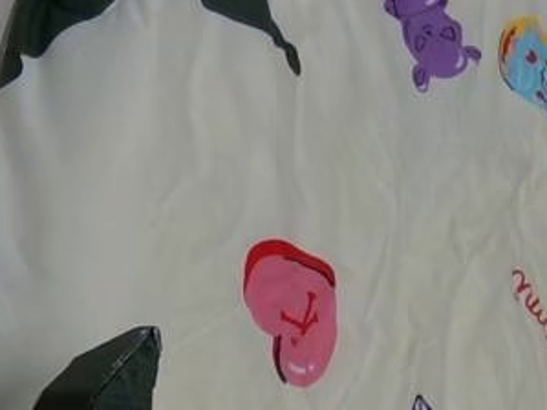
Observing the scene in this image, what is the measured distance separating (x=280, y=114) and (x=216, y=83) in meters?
0.048

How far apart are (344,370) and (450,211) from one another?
17.6cm

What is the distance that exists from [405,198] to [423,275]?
52 millimetres

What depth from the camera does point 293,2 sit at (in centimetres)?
43.3

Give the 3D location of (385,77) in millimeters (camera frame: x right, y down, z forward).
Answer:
(78, -88, 498)

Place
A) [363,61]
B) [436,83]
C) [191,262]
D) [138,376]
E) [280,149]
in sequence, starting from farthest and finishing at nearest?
1. [436,83]
2. [363,61]
3. [280,149]
4. [191,262]
5. [138,376]

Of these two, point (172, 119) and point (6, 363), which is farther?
point (172, 119)

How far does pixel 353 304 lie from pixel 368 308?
13 millimetres

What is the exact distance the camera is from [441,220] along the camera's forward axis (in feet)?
1.624

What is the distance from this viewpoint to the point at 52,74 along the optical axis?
0.313m

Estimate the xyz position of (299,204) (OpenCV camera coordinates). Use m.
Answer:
(0.015, -0.001, 0.391)

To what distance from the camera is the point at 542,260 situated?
22.94 inches

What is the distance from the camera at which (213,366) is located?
32.5 cm

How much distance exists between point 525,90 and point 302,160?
341 millimetres

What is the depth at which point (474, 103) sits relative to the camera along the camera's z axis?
58.2 centimetres

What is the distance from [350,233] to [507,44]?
1.097 ft

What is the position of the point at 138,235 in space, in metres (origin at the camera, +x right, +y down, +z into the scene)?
(-0.057, 0.013, 0.314)

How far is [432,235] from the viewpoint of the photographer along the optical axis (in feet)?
1.574

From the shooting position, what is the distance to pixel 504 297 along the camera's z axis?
522mm

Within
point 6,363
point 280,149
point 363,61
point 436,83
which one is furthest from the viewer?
point 436,83

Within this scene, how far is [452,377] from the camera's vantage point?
0.448 meters

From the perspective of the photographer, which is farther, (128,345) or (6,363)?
(6,363)

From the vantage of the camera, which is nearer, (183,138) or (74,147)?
(74,147)
